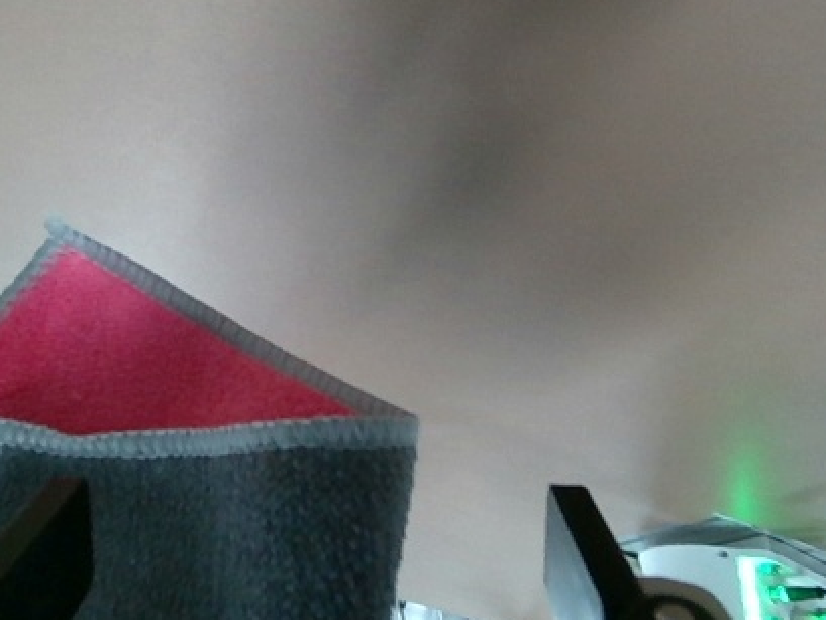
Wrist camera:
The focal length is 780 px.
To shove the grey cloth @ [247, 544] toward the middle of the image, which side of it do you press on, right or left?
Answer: left
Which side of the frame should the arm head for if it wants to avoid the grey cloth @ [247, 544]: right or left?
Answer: right
